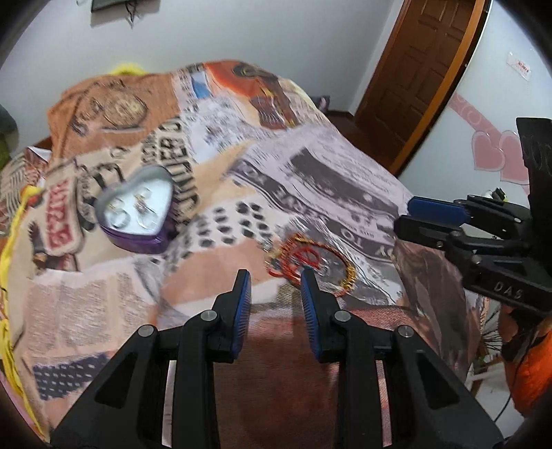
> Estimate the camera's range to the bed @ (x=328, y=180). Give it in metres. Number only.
0.285
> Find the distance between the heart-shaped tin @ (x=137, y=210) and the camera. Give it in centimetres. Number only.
18.8
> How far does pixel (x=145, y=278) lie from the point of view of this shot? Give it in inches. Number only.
6.7
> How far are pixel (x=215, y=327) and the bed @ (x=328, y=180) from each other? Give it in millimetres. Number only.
254
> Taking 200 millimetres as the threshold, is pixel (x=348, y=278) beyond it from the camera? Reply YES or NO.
NO
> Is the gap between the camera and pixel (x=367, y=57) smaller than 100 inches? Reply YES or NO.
YES
